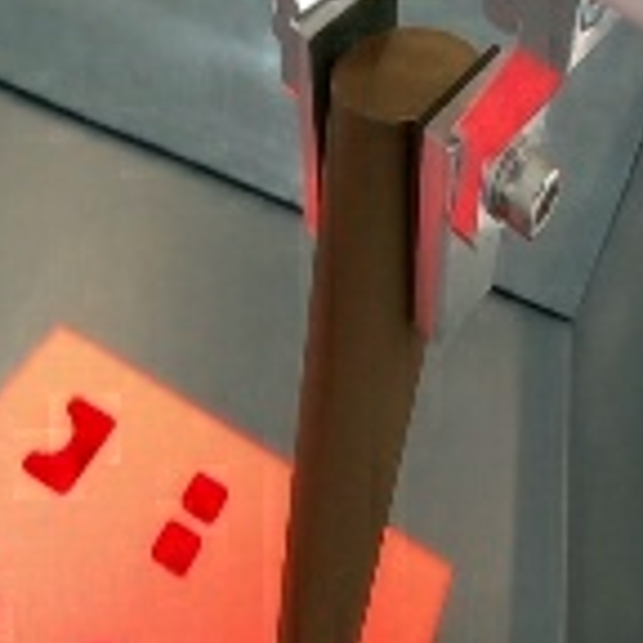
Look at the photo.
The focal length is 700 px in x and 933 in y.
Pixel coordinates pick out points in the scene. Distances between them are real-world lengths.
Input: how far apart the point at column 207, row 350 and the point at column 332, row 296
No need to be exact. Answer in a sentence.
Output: It's about 33 centimetres.
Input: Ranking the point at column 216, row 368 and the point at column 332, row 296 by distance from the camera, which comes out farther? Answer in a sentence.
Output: The point at column 216, row 368 is deeper.
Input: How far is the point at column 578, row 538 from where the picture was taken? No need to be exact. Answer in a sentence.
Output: The point at column 578, row 538 sits about 41 centimetres away.
